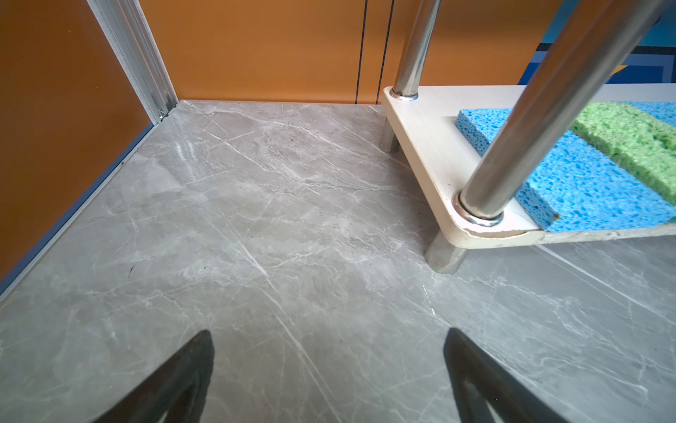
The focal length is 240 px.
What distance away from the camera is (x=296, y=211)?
0.774 ft

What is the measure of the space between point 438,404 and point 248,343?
12.3 centimetres

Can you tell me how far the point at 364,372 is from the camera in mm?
150

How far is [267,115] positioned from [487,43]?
0.354 metres

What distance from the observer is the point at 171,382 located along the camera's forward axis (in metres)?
0.069

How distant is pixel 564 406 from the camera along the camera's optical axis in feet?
0.463

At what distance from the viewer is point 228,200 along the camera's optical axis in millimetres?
244

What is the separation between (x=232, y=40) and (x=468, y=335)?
0.451 m

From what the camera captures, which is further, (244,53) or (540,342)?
(244,53)

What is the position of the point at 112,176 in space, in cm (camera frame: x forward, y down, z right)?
(26.3, -3.2, -24.1)

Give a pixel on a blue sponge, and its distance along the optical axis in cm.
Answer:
[570, 175], 15.4 cm

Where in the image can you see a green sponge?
(629, 143)

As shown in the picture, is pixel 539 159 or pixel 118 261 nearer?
pixel 539 159

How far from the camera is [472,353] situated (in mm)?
78

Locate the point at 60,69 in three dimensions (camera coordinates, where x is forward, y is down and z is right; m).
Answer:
(0.259, -0.141, -0.294)

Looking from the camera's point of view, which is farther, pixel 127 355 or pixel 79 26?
pixel 79 26

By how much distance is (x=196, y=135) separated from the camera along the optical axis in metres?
0.319

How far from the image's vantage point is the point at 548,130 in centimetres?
10.1

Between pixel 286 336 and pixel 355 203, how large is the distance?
131 mm
